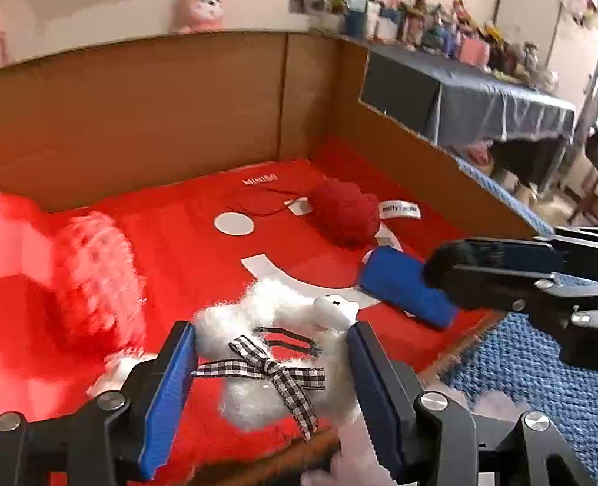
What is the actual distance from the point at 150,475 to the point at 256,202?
268 millimetres

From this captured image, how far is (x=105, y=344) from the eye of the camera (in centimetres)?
16.8

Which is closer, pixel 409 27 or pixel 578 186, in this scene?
pixel 409 27

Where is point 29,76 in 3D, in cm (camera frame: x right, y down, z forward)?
(-19.0, -12.0, 18.6)

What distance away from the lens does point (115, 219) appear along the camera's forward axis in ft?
0.88

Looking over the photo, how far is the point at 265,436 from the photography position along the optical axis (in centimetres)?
15.8

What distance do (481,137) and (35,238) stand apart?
45.97 inches

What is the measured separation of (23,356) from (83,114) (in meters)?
0.18

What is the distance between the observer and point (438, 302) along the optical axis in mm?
239

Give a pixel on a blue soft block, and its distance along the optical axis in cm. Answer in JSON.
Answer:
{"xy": [409, 292], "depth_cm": 24.3}

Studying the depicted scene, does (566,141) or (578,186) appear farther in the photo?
(578,186)

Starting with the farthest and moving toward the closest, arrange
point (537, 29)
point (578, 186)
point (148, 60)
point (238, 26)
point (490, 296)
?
point (578, 186) → point (537, 29) → point (238, 26) → point (148, 60) → point (490, 296)

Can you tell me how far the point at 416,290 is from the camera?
24.4cm

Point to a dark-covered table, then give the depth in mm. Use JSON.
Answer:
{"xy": [479, 98], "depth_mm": 909}

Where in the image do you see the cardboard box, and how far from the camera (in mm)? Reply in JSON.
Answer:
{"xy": [156, 122], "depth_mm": 272}

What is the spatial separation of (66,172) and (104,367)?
0.17m

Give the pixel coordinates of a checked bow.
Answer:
(273, 357)

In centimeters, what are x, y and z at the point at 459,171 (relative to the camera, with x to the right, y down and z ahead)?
(12.9, -5.6, 26.7)

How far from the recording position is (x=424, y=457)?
6.5cm

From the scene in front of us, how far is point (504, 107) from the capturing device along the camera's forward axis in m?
1.00

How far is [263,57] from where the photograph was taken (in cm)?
28.9

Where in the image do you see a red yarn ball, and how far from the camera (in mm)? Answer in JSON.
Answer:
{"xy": [344, 213], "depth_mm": 280}
